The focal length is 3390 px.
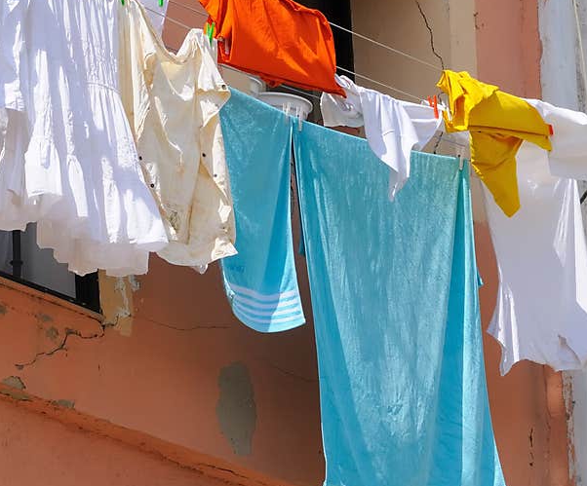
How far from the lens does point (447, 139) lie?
11.7 m

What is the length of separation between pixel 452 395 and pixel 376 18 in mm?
2984

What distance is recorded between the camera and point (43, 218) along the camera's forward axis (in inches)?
361

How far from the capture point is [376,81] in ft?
44.2

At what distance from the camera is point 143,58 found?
33.0 feet

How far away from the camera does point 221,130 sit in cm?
1040

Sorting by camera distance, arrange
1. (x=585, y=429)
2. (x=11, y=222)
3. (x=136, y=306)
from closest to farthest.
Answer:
(x=11, y=222) < (x=136, y=306) < (x=585, y=429)

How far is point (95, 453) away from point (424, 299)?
1442mm

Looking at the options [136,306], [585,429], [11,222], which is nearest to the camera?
[11,222]

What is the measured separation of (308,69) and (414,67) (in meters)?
2.68

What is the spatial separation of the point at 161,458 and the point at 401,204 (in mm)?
1292

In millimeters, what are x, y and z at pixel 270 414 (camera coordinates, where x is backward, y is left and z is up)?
(-11176, 76, -566)

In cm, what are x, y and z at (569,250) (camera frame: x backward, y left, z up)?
(-1193, -97, -3)

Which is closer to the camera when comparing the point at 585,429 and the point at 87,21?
the point at 87,21

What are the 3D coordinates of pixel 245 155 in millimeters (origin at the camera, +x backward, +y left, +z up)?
(-10529, 150, 273)

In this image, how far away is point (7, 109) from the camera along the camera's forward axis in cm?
918

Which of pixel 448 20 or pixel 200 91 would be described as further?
pixel 448 20

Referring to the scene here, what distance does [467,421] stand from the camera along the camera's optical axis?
36.4ft

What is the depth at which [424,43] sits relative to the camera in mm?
13448

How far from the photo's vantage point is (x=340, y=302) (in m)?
10.7

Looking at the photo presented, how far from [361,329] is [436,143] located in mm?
1692

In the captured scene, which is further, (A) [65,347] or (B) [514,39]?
(B) [514,39]

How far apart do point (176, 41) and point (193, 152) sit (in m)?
1.54
